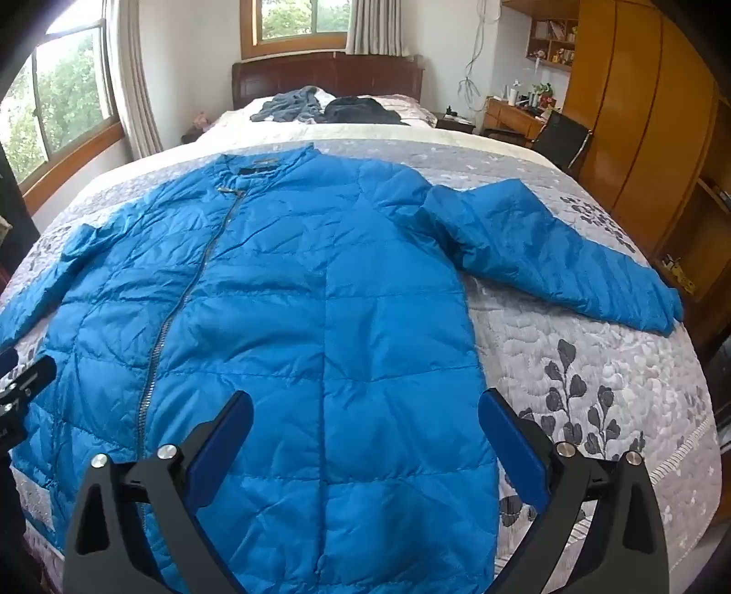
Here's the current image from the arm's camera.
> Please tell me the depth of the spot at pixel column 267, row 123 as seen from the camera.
About 5.3 ft.
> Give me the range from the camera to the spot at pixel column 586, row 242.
About 0.9 ft from the camera.
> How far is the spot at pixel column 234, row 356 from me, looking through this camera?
It's roughly 0.5 ft from the lens.
